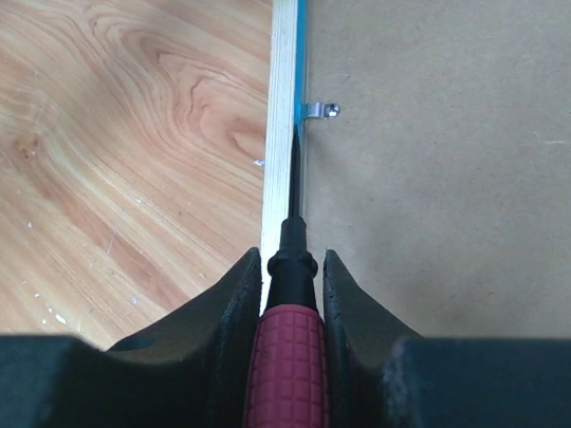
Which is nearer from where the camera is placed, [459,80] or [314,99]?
[459,80]

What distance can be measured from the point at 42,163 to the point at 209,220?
0.144 m

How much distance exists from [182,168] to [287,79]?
0.077 metres

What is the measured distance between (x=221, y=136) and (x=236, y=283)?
153 mm

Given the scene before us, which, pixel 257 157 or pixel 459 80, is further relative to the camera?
pixel 257 157

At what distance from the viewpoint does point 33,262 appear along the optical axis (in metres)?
0.293

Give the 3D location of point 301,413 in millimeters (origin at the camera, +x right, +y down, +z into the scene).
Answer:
(4, 44, 101)

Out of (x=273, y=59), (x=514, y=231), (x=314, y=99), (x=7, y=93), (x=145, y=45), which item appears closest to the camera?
(x=514, y=231)

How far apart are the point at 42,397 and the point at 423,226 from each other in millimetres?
168

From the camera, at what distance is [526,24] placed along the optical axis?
0.611 feet

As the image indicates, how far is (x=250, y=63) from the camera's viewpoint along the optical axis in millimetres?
254

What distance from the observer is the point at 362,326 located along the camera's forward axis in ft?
0.277

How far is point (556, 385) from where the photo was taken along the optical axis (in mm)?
31

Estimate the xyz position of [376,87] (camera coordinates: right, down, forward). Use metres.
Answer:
(0.043, -0.059, 0.209)

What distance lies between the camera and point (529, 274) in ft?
0.546

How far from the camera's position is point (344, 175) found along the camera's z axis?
0.678ft

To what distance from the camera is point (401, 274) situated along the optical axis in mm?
187

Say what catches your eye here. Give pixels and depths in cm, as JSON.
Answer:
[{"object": "wooden table", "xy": [58, 141], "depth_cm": 30.8}, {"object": "screwdriver", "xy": [288, 374], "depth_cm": 10.8}, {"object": "brown backing board", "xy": [522, 162], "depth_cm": 17.5}]
